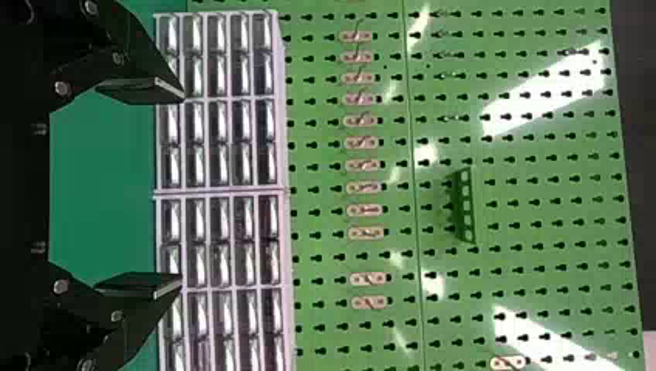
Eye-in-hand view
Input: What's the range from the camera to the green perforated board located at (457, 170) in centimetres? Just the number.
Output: 74.6
